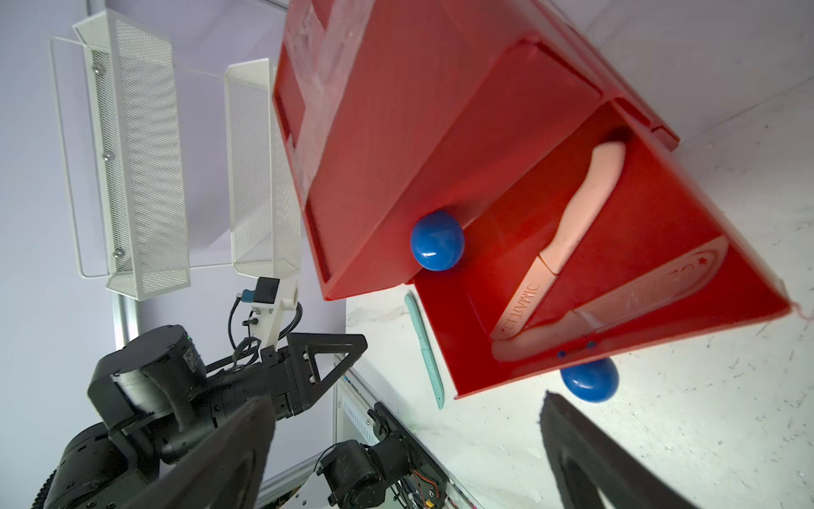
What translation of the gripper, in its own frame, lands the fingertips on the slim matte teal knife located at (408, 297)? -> 0.8 cm to the right, 20.5 cm down, 34.7 cm forward.
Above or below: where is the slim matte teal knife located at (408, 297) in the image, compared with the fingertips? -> Above.
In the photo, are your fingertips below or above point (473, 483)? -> Above.
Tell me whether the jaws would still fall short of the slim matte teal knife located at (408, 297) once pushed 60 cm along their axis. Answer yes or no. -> No.
